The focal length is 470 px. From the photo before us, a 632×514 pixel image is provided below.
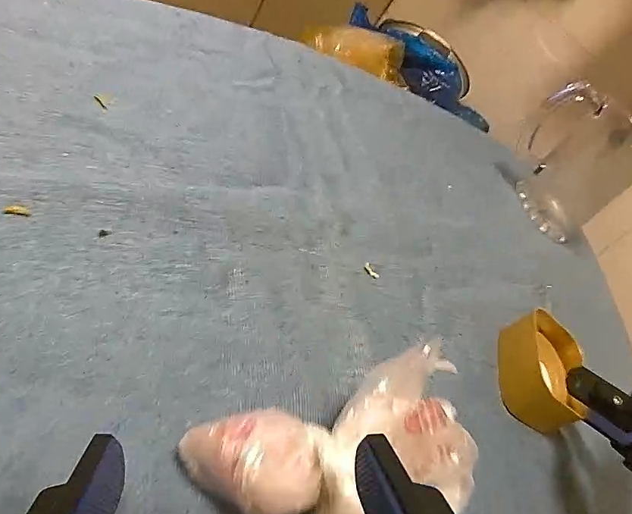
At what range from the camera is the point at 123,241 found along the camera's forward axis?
17.9 centimetres

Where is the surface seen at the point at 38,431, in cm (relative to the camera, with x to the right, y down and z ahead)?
(-8.7, 5.4, 12.0)

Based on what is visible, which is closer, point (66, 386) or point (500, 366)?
point (66, 386)

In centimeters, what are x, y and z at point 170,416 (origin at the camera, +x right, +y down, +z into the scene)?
(-4.9, 5.4, 14.7)

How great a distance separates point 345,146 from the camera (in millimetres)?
310

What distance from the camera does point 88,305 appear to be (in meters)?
0.155

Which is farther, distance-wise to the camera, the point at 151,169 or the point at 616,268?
the point at 616,268

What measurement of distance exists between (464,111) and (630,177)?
1.660 ft

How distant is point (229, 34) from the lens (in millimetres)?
334

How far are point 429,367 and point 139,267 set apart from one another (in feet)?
0.390

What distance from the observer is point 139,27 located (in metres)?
0.283

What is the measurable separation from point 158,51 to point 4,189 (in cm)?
15.8

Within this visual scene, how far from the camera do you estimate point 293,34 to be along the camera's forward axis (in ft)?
4.165

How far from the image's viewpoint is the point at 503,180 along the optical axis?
1.458ft

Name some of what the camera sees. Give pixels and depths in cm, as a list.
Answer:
- lid (536, 378): 24.0 cm
- blue tablecloth (17, 310): 13.8 cm

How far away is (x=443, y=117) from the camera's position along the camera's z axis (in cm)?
45.0

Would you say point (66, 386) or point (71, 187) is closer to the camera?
point (66, 386)

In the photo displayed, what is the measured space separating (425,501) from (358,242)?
181mm
